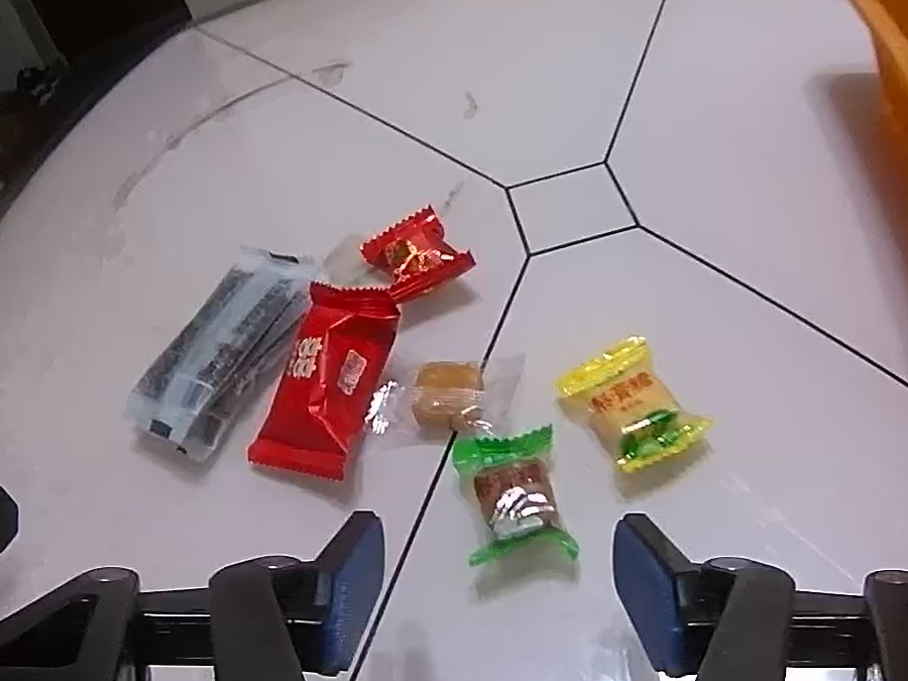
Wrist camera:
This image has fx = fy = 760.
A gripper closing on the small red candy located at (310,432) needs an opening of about 0.031 m.
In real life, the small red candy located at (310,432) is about 0.065 m long.
